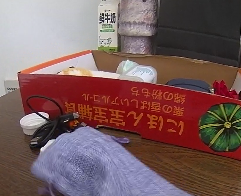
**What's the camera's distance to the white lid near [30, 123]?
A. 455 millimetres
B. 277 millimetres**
B

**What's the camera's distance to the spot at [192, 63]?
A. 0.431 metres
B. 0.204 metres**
A

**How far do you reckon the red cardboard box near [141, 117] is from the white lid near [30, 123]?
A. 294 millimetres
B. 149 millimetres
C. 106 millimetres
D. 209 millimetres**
B

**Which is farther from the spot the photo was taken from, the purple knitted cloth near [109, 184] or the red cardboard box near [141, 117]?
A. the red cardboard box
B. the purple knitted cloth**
A

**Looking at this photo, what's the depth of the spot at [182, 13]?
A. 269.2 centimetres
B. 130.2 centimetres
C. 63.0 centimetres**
C

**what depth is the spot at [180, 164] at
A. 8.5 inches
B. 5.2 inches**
A

